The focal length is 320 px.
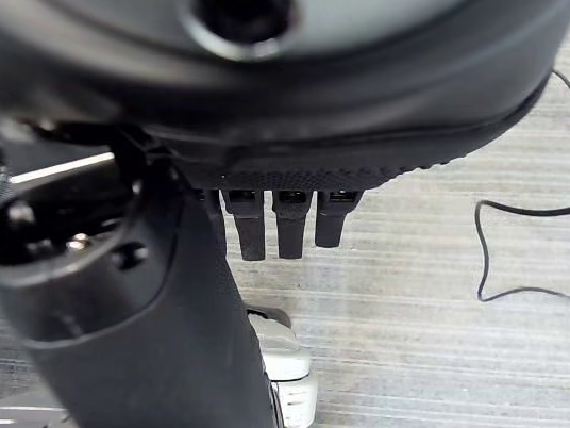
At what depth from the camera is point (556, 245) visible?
58.0 centimetres

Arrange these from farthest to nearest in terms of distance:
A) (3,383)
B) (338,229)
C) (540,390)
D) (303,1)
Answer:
(3,383)
(540,390)
(338,229)
(303,1)

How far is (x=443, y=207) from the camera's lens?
0.607 meters

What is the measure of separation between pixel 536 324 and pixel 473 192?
261mm

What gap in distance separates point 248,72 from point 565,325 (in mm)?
758

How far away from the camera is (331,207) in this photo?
5.82 inches

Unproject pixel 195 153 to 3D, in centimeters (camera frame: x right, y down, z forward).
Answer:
(-1.9, -1.3, 6.7)

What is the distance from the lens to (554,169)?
587 millimetres

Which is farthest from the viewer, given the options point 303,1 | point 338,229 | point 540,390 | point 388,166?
point 540,390

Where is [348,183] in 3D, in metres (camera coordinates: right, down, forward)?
(0.018, -0.009, 0.091)

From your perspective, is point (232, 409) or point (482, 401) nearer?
point (232, 409)

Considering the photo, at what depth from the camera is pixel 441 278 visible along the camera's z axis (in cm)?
60.1

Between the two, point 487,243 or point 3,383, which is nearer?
point 487,243

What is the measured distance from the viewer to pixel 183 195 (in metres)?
0.069

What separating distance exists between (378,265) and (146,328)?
59.8 centimetres

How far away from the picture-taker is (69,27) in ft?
0.159

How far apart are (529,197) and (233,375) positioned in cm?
68.8

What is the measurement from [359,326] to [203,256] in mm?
604

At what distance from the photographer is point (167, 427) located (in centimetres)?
7.5

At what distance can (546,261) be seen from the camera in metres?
0.581

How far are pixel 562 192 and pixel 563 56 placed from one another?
0.821ft

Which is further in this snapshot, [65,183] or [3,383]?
[3,383]

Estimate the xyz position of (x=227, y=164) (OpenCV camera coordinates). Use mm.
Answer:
(-13, -11, 73)
